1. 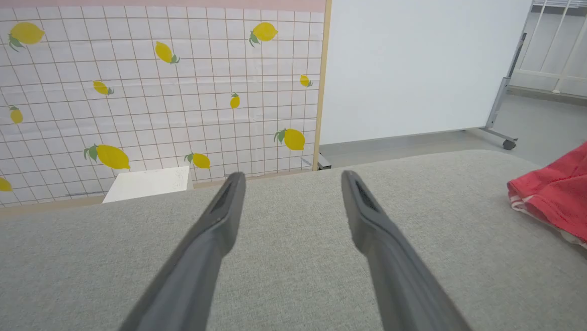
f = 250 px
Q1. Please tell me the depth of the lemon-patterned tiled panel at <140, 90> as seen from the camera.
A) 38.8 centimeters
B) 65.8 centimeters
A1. B) 65.8 centimeters

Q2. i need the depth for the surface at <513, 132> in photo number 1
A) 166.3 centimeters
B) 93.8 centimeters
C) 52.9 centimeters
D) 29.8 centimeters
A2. A) 166.3 centimeters

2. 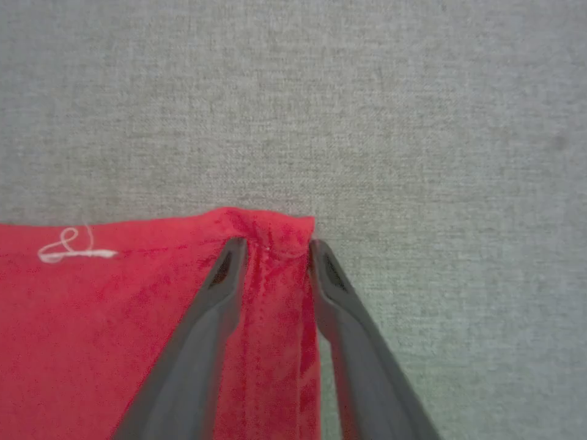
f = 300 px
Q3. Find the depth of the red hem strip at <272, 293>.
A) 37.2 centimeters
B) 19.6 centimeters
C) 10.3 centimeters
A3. C) 10.3 centimeters

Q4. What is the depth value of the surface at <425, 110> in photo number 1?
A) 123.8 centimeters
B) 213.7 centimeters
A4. A) 123.8 centimeters

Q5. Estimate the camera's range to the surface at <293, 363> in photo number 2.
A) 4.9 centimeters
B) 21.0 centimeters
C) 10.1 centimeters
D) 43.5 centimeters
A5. C) 10.1 centimeters

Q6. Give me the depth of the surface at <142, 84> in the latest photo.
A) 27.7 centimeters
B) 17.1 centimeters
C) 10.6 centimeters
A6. C) 10.6 centimeters

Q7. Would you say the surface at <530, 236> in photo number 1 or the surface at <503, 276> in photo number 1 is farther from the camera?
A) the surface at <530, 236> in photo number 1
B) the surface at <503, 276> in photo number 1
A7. A) the surface at <530, 236> in photo number 1

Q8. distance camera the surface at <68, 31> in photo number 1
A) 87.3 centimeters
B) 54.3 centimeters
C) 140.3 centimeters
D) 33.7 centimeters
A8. B) 54.3 centimeters

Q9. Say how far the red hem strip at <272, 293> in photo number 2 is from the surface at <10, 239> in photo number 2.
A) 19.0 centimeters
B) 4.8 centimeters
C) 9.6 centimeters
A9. C) 9.6 centimeters

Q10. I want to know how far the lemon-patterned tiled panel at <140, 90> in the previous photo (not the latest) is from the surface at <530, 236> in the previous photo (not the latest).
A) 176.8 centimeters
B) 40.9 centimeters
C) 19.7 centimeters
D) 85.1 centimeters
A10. D) 85.1 centimeters

